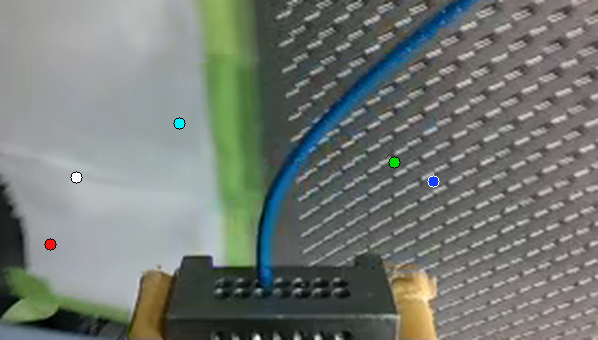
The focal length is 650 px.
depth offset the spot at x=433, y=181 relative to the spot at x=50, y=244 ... -228 millimeters
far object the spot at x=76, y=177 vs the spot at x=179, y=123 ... the spot at x=76, y=177
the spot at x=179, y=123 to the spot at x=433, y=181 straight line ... 210 millimeters
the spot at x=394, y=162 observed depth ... 487 millimeters
